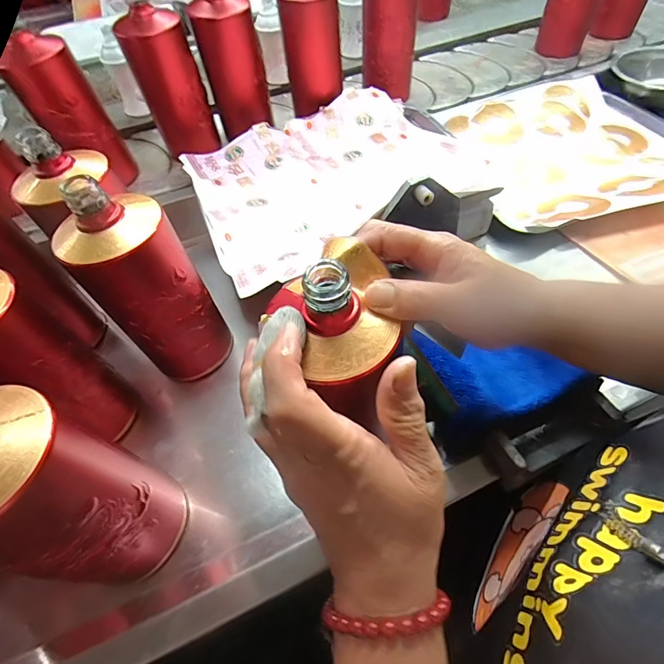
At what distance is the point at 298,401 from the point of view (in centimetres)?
17.3

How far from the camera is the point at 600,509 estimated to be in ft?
0.742

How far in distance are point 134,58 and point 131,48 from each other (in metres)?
0.011

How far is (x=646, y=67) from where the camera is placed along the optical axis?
638 millimetres

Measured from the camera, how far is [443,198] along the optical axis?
403mm

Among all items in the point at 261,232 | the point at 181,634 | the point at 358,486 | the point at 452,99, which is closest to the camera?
the point at 358,486

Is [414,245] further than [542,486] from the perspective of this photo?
No

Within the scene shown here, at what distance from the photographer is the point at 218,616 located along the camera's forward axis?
1.028 ft

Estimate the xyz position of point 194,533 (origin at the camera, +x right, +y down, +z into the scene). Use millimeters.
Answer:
(-114, 167, 350)

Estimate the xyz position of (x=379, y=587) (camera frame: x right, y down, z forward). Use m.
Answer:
(0.023, 0.119, 0.194)

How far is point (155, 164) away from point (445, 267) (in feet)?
1.863

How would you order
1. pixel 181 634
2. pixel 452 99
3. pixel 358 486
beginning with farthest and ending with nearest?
pixel 452 99 → pixel 181 634 → pixel 358 486

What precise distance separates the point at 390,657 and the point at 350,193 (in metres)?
0.455

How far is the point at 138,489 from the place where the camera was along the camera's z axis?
28.9 cm

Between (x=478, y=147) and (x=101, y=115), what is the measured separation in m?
0.529

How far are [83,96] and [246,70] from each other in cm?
20.9

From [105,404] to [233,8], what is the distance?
19.86 inches

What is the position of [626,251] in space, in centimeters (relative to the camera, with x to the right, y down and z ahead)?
(35.4, -9.7, 46.2)

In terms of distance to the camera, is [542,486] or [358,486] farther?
[542,486]

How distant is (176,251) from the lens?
1.127 ft

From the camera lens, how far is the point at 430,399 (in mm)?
347

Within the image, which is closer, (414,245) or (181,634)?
(414,245)

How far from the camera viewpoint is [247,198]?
1.651ft
